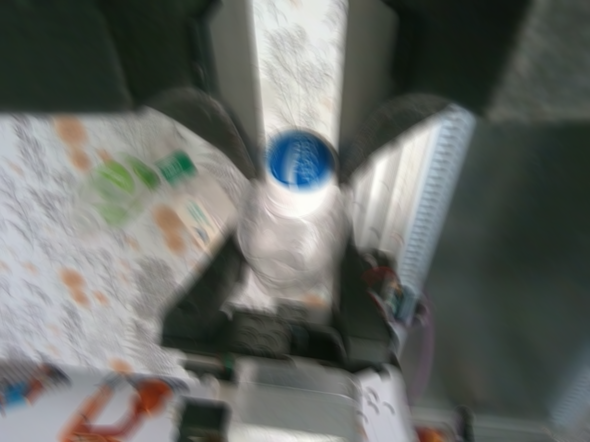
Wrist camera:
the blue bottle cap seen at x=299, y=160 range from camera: 13.7 centimeters
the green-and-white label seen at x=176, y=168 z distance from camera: 44.9 centimeters
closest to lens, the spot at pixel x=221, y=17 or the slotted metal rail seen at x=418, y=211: the spot at pixel x=221, y=17
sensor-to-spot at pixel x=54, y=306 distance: 63.5 centimeters
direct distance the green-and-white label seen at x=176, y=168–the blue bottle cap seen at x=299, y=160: 34.8 centimeters
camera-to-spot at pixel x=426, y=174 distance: 48.0 centimeters
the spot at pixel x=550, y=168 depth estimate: 46.6 centimeters
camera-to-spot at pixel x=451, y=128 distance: 44.9 centimeters
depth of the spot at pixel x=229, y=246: 21.8 centimeters
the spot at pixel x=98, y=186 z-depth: 39.0 centimeters
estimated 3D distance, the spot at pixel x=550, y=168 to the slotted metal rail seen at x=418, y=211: 17.2 centimeters
